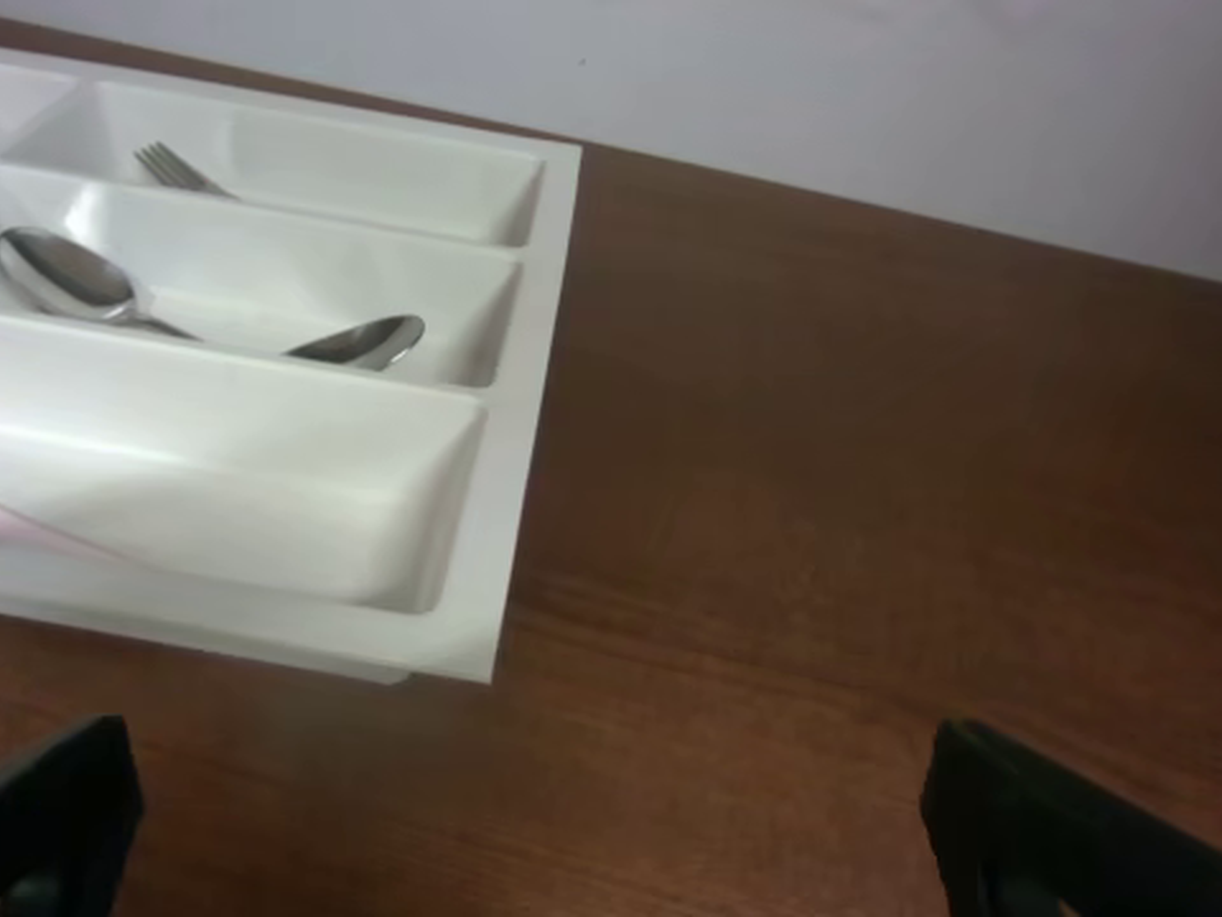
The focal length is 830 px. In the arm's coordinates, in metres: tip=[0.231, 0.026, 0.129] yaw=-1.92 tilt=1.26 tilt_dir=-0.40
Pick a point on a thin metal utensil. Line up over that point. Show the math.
Thin metal utensil: pixel (164, 164)
Where the gripper would land: below the picture
Gap right in the picture ≈ -0.183 m
Gap up in the picture ≈ 0.391 m
Picture right, in the arm's axes = (cos(yaw), sin(yaw)) = (cos(-1.92), sin(-1.92)) = (-0.342, -0.940)
Picture up, in the arm's axes = (-sin(yaw), cos(yaw)) = (0.940, -0.342)
Move = gap right × picture right + gap up × picture up = -0.183 × (-0.342, -0.940) + 0.391 × (0.940, -0.342) = (0.430, 0.038) m
Target = tip + move = (0.231, 0.026) + (0.430, 0.038) = (0.661, 0.064) m
Length of the move = √(0.430² + 0.038²) = 0.432 m
Already lined up (within 0.02 m)? 0.432 ≥ 0.02, so no
